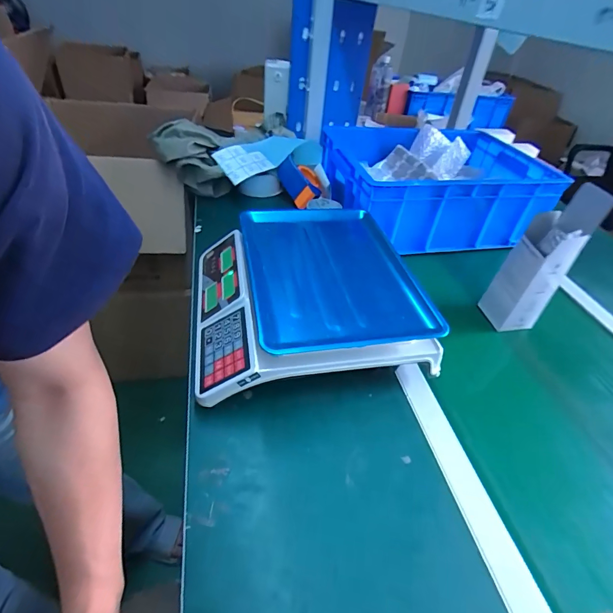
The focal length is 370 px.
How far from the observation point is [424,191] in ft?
2.325

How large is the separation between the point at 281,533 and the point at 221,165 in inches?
31.05

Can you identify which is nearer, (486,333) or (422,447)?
(422,447)

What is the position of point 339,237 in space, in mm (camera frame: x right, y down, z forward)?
(58, -120, 638)

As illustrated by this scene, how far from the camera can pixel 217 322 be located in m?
0.537

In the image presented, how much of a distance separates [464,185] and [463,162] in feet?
1.028

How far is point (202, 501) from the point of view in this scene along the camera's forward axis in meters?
0.393

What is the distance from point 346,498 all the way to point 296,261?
0.341 meters

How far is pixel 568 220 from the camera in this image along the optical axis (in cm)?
56.0

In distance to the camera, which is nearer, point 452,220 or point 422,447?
point 422,447

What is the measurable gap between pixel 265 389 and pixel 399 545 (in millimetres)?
245

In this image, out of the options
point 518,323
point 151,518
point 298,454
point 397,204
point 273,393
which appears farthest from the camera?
point 151,518

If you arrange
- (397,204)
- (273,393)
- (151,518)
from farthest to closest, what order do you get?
(151,518) → (397,204) → (273,393)

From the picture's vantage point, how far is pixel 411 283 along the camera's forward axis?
21.53 inches

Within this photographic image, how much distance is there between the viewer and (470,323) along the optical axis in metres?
0.683

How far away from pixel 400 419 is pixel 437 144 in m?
0.781

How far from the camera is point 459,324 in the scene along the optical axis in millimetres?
676

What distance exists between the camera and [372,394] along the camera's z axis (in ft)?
1.706

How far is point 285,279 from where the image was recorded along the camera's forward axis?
0.543 meters

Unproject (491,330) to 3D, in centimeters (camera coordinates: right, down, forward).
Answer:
(33.6, 4.4, 65.9)

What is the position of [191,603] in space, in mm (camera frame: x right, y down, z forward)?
(-103, 266, 329)

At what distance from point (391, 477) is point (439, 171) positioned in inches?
32.26

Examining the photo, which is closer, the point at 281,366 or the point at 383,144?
the point at 281,366
